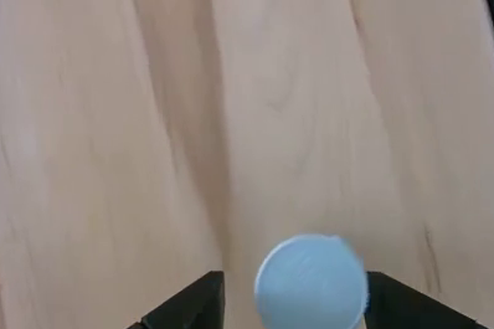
Distance and direction, both horizontal and vertical, from the gripper's aim to the white cap? Measure in cm. Roughly is fine.
Answer:
right by 0 / up by 1
